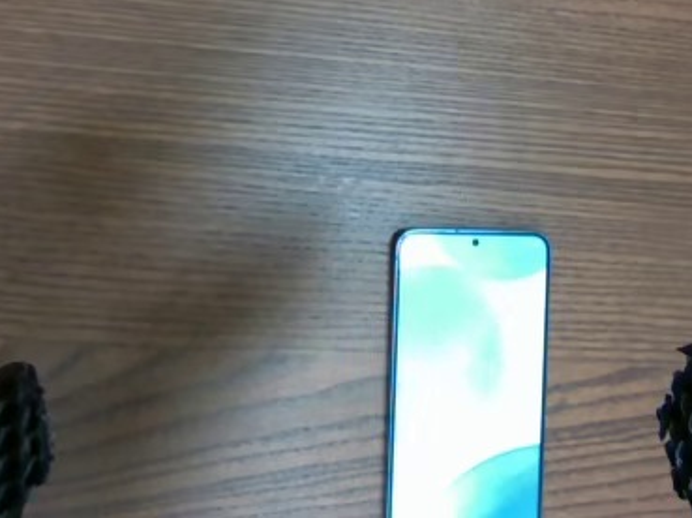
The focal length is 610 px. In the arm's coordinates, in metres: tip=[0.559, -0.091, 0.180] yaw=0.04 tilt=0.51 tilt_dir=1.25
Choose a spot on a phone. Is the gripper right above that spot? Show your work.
Phone: at (469, 273)
Where the gripper would land: (257, 263)
Error right in the image ~ 0.095 m
Error up in the image ~ -0.005 m
Image right, in the arm's axes = (cos(yaw), sin(yaw)) = (cos(0.04), sin(0.04)) = (0.999, 0.040)
Image up, in the arm's axes = (-sin(yaw), cos(yaw)) = (-0.040, 0.999)
Move = error right * image right + error up * image up = 0.095 * (0.999, 0.040) + (-0.005) * (-0.040, 0.999) = (0.095, -0.001) m
Target = tip + move = (0.559, -0.091) + (0.095, -0.001) = (0.654, -0.092) m
Length of the move = sqrt(0.095**2 + (-0.001)**2) = 0.095 m
Lined up (within 0.02 m)? 0.095 >= 0.02, so no
